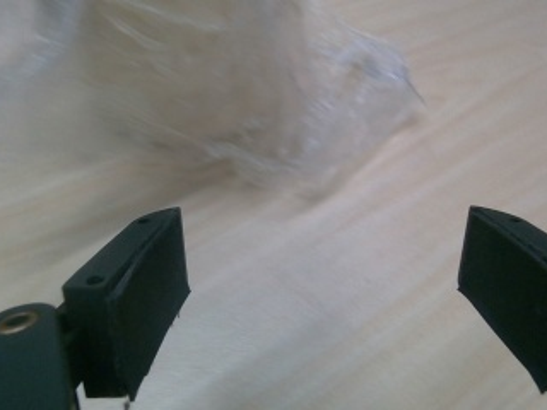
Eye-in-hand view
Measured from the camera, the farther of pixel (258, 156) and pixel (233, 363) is pixel (258, 156).
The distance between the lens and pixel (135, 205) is 7.9 in.
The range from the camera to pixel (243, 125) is 7.4 in.
